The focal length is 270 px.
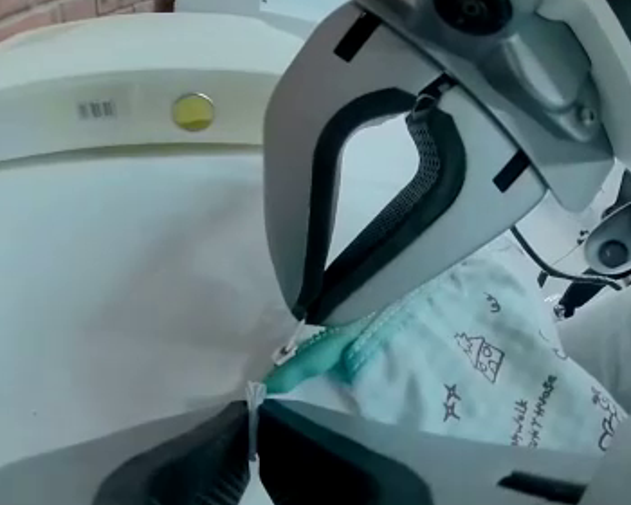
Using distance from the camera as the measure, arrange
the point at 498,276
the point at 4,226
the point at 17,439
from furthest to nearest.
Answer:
the point at 498,276 → the point at 4,226 → the point at 17,439

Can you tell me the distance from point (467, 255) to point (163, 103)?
0.622 ft

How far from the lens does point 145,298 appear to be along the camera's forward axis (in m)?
0.111

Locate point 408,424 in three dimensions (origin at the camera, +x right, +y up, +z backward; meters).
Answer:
(0.042, -0.070, -0.102)

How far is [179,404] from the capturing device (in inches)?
3.59

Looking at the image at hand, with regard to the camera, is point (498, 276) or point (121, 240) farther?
point (498, 276)

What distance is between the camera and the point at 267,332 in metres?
0.125

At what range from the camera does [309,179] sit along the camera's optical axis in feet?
0.360

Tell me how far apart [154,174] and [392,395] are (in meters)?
0.188

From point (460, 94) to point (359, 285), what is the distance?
0.087 meters

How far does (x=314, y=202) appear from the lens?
0.368 feet

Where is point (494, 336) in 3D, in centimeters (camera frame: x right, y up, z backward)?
(10.4, -4.5, -14.5)

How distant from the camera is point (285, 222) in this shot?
115 mm

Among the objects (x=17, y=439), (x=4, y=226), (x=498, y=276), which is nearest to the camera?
(x=17, y=439)

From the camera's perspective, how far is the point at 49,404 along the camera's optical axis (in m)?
0.067

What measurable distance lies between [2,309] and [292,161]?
0.520ft

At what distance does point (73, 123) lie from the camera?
0.125m

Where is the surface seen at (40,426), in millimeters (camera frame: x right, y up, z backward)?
(-106, -71, -60)

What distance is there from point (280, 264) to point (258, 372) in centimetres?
5.0

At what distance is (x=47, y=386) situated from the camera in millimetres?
70

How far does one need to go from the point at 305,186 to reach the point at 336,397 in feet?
0.304

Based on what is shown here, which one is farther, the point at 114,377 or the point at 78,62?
the point at 78,62

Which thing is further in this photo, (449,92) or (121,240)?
(121,240)
